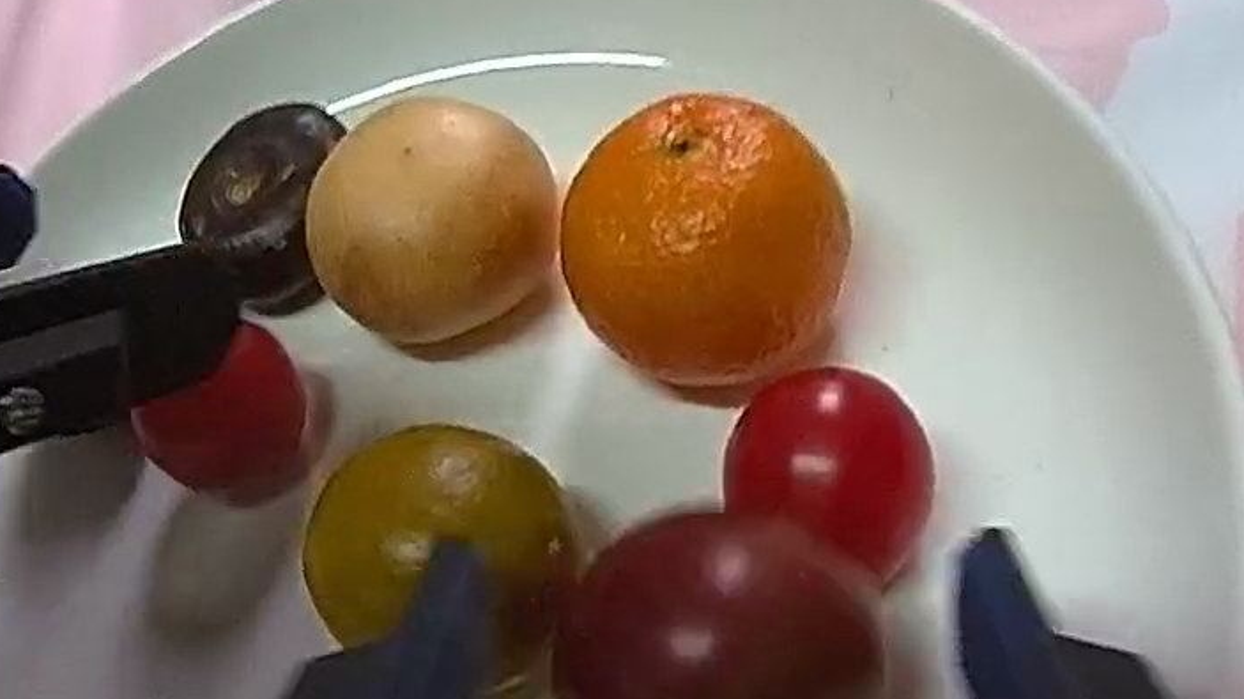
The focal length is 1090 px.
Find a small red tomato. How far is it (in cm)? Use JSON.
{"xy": [830, 468], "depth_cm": 14.3}
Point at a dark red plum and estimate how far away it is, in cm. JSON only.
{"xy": [724, 676], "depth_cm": 11.5}
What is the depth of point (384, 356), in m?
0.199
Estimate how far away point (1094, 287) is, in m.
0.161
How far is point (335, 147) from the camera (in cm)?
20.7
